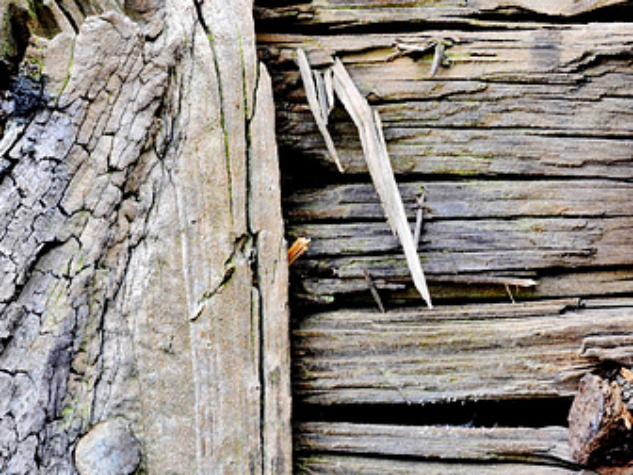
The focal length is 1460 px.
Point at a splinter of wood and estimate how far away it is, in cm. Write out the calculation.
Pixel: (381, 170)
Opposite edges: (338, 59), (430, 304)
Size in pixels = √((430 - 338)² + (304 - 59)²) = 262 px
True size ≈ 6.0 cm
Depth = focal length · true size / size in pixels = 1460 · 6.0 / 262 = 33.4 cm
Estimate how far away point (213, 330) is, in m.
0.318
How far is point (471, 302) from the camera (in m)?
0.334
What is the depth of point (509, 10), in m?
0.338
